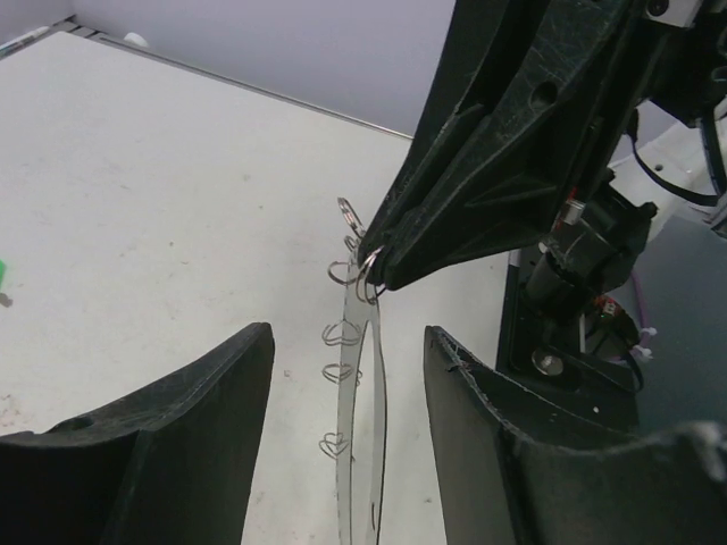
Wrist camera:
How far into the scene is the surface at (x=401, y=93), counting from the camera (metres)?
0.718 m
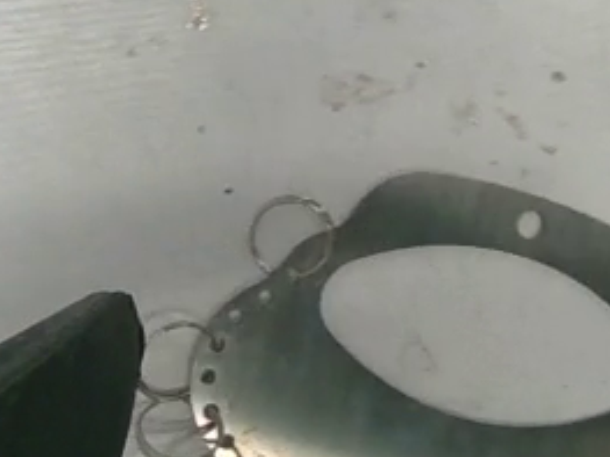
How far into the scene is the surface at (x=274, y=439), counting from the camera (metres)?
0.286 m
